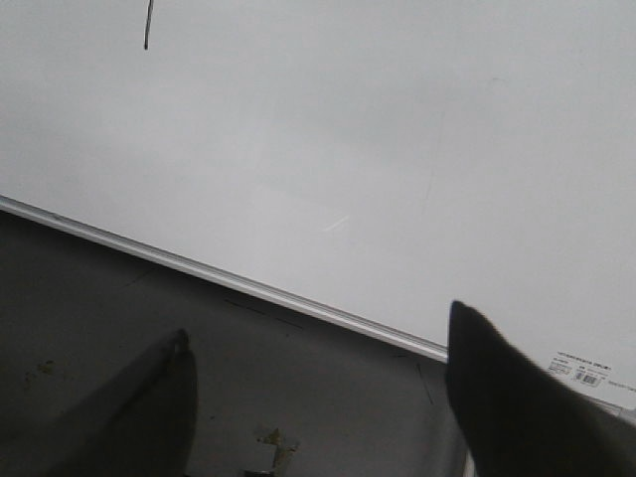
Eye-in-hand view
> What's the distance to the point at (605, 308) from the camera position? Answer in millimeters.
404 millimeters.
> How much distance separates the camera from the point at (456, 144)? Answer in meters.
0.376 meters.
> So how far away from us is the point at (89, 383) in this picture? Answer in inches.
43.6 inches.
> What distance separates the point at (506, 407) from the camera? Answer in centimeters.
8.5 centimeters.
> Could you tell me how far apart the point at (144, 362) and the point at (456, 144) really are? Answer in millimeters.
327 millimeters.
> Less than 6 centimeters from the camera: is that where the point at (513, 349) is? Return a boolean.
False
